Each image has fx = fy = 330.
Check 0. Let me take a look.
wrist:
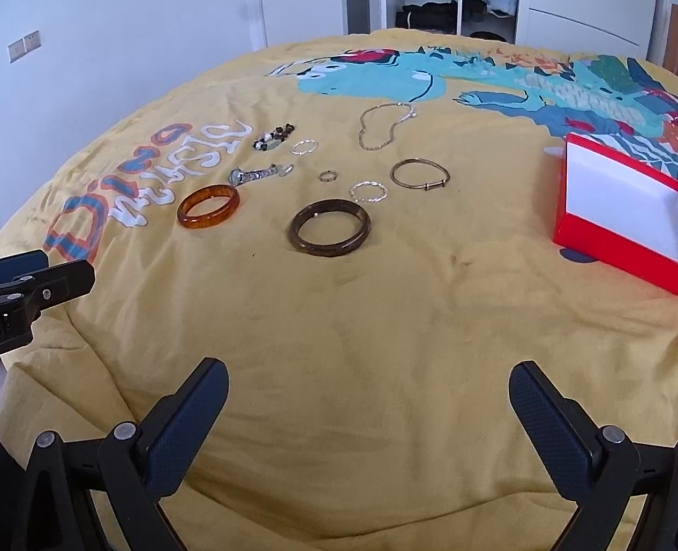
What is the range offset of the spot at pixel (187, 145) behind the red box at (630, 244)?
0.262 m
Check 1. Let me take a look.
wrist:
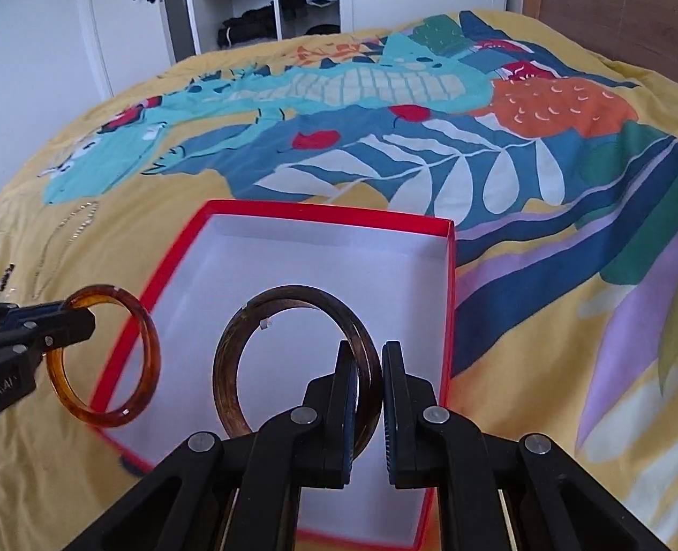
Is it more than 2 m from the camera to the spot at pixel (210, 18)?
nope
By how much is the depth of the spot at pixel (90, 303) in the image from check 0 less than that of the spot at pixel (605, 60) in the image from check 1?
0.145 m
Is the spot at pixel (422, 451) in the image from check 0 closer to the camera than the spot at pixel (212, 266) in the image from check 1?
yep
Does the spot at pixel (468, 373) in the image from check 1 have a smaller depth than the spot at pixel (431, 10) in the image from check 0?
yep
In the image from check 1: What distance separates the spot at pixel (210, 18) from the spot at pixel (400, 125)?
1.471 m
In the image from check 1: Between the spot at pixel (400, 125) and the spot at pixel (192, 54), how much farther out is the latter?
1.108 m
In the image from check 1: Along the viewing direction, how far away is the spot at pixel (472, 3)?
0.982 m
